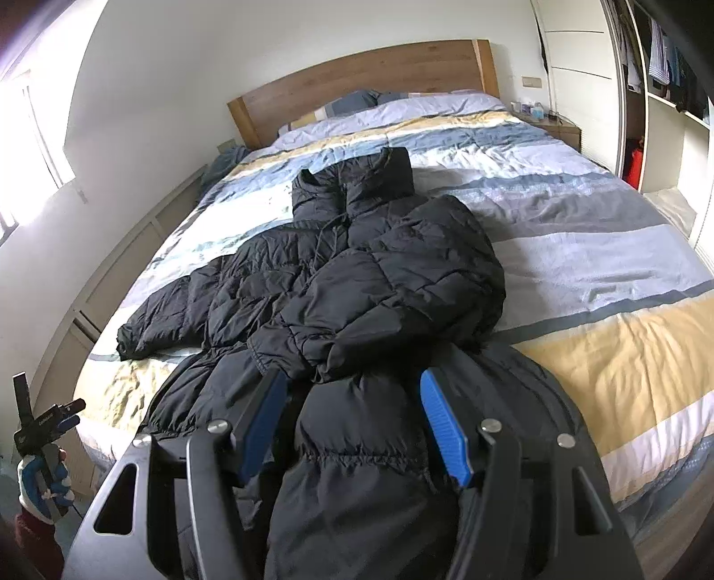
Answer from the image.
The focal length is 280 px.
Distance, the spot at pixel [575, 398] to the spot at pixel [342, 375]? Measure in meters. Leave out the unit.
0.272
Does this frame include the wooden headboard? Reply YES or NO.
YES
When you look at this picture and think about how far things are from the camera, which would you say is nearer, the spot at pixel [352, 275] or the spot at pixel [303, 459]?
spot at pixel [303, 459]
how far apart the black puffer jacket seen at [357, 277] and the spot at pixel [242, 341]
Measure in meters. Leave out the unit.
0.193
